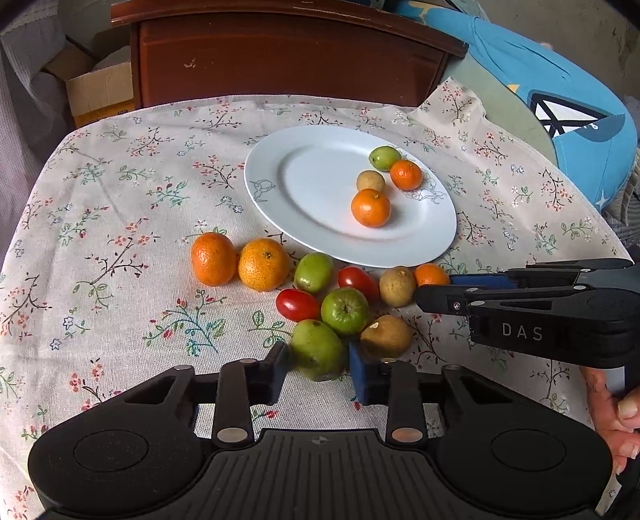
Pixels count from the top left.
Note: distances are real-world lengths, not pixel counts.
**distance from pixel (510, 57) to pixel (446, 87)?**
11.7cm.

**camera to pixel (510, 57) distance pls**
26.9cm.

**Nearer to camera: pixel (384, 91), or pixel (153, 93)?**
Pixel (153, 93).

**is pixel (381, 275) more distant from the lens than pixel (525, 141)**
No.

**What's the range from the camera to pixel (446, 87)?**
35.0cm.

**From this vantage point, how far off is pixel (361, 309)?**
16.9cm.

